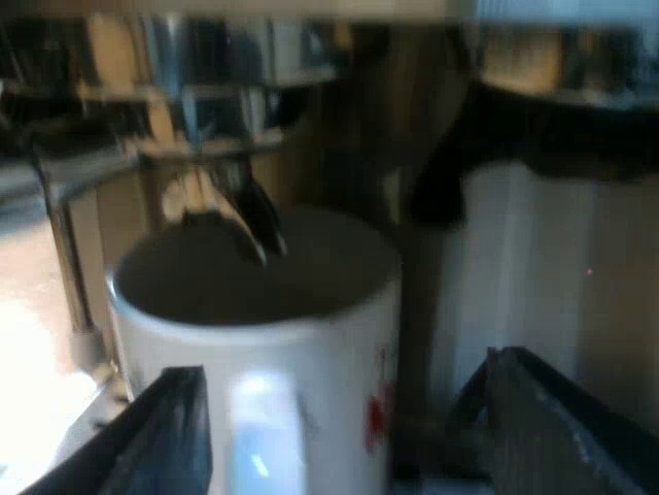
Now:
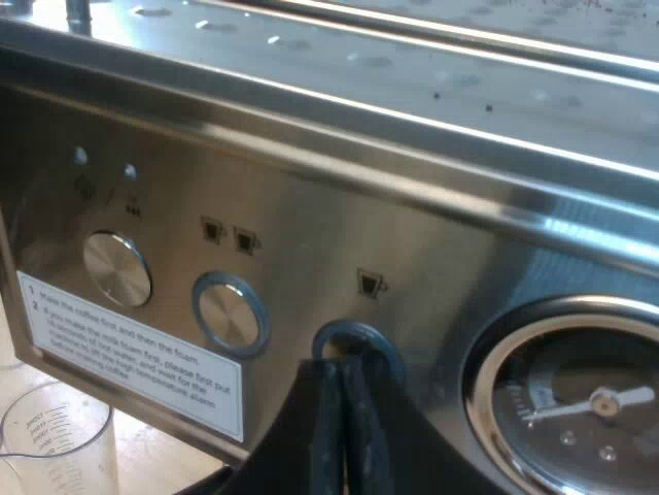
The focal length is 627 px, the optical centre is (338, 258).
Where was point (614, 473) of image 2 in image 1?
out of view
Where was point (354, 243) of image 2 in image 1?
out of view
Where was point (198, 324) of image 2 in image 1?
out of view
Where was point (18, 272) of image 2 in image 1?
out of view
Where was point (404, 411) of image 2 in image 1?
on the gripper
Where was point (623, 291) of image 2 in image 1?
out of view
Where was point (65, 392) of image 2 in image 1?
out of view
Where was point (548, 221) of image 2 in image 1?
out of view
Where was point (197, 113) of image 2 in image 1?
out of view
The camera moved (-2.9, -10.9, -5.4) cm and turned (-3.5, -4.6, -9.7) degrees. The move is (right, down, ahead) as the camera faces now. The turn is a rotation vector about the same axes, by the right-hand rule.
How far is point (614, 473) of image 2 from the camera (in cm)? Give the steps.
Match in image 1: out of view, so can't triangulate
Estimated depth ≈ 11.2 cm
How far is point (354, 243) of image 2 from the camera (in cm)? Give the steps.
Match in image 1: out of view, so can't triangulate
Estimated depth ≈ 11.1 cm
